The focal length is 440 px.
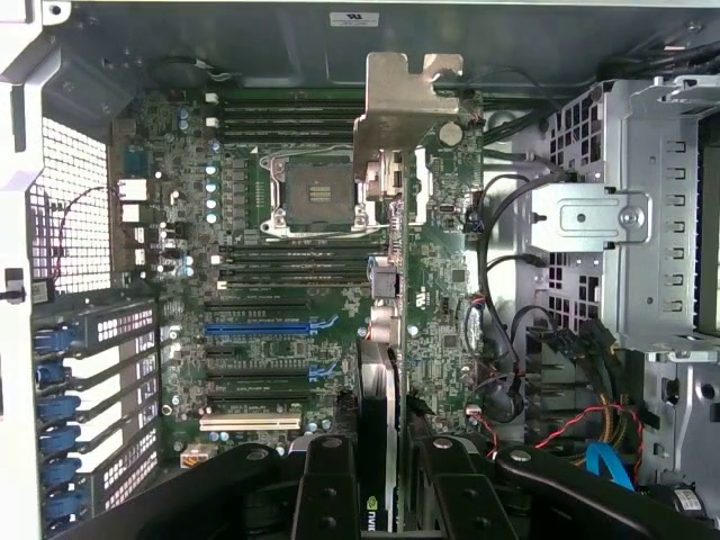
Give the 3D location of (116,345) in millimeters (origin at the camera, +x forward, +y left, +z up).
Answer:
(314, 173, -51)

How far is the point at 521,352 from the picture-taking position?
15.22 inches

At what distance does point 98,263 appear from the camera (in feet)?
1.078

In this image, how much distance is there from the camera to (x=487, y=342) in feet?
1.308

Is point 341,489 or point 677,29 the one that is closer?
point 341,489

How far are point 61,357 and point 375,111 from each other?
10.53 inches

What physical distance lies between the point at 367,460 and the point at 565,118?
347 mm

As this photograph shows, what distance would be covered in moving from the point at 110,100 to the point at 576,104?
1.150 feet

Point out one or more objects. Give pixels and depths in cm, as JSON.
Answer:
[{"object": "gpu", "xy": [383, 381], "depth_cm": 13.8}, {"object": "CPU socket", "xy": [309, 191], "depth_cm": 38.2}, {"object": "metal drive cage", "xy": [630, 225], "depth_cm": 31.1}]

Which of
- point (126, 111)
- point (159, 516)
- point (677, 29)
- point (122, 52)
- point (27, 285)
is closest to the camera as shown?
point (159, 516)

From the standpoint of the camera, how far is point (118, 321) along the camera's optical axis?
31.7cm

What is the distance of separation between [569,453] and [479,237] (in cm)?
18.4

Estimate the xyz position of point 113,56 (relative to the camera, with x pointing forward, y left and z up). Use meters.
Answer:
(0.295, 0.166, 0.147)

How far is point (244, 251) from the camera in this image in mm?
383

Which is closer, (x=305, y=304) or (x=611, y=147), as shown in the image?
(x=611, y=147)

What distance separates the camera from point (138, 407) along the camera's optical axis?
0.349 m

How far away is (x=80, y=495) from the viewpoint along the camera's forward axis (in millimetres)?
278

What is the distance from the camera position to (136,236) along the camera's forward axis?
367mm
